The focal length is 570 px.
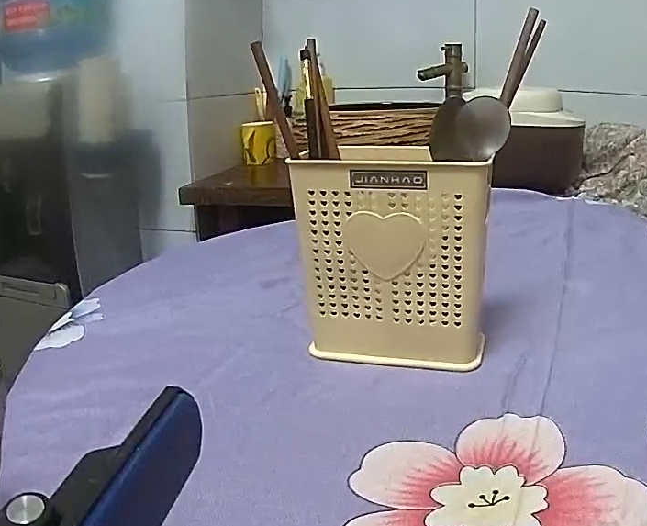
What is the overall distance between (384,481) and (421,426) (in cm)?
5.7

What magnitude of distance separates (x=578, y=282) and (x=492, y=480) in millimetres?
310

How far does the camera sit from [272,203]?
1.120 m

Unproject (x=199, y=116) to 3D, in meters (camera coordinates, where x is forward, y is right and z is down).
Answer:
(1.240, -0.290, -0.327)

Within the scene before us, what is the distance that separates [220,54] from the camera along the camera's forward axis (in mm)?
1297

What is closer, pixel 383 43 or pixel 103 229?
pixel 103 229

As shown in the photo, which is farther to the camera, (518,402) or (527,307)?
(527,307)

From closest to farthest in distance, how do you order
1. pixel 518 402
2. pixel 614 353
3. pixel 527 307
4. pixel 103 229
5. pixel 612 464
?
pixel 612 464 < pixel 518 402 < pixel 614 353 < pixel 527 307 < pixel 103 229

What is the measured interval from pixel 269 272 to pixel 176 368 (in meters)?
0.208

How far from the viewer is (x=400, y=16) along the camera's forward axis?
136.4cm

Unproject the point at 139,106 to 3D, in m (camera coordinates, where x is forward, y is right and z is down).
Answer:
(1.225, -0.436, -0.348)

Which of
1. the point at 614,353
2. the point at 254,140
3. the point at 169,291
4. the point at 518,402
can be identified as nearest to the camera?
the point at 518,402

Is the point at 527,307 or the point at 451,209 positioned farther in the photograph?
the point at 527,307

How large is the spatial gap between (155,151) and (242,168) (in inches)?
8.93

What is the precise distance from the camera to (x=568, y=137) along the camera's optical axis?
2.967ft

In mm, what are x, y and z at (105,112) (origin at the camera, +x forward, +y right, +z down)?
(1037, -441, -286)

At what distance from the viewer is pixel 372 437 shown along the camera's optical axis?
0.335m

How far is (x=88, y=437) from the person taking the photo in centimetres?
34.3

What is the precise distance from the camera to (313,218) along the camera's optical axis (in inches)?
15.64

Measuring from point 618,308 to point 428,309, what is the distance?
0.666 feet

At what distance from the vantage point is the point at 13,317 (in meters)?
1.175

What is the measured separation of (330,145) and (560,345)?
0.240 metres

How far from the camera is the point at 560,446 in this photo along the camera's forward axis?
0.989ft
